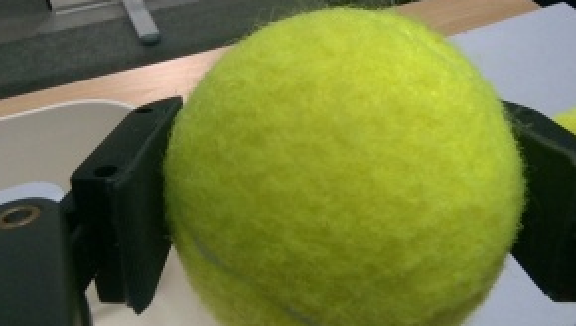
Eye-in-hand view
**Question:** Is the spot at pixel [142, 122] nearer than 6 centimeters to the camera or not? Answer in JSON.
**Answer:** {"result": false}

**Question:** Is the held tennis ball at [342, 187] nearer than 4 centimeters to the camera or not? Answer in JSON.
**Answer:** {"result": false}

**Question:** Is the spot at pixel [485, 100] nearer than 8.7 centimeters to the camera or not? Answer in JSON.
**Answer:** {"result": true}

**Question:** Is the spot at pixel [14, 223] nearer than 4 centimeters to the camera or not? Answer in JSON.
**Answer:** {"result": false}

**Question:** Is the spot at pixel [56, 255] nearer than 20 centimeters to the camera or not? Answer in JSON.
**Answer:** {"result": true}

